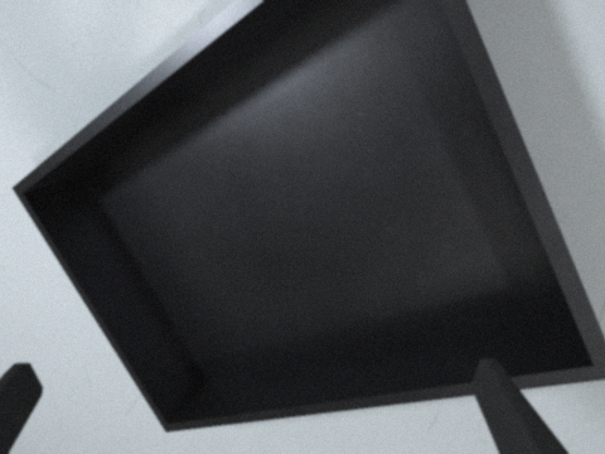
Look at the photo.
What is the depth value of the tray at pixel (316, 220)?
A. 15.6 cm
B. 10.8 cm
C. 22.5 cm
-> C.
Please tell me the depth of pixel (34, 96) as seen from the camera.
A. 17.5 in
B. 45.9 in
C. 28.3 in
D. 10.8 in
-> D.
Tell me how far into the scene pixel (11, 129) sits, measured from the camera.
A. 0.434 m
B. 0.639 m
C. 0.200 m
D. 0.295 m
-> D.
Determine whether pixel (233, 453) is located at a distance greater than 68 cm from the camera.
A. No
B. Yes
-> A.
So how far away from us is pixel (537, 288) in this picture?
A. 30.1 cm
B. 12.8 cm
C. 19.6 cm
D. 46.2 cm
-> C.
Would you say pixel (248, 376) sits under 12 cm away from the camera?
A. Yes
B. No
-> B.
